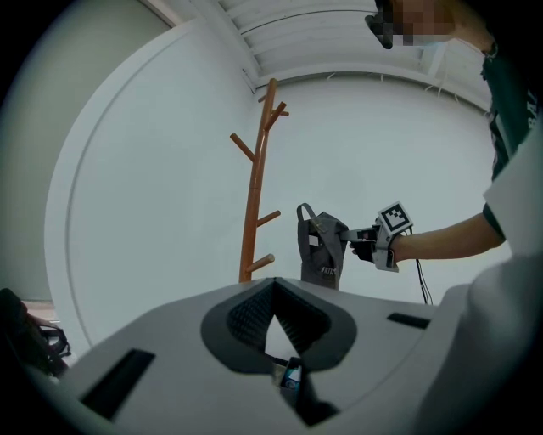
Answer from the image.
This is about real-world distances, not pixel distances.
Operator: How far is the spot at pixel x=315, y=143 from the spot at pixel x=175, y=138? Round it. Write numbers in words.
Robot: Ninety centimetres.
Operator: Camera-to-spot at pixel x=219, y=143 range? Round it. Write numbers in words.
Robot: Seventy-eight centimetres.
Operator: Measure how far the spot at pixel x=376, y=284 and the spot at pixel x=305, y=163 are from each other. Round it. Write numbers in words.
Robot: Ninety-one centimetres.
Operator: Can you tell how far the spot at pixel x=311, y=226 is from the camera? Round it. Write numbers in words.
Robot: Thirty-six centimetres.
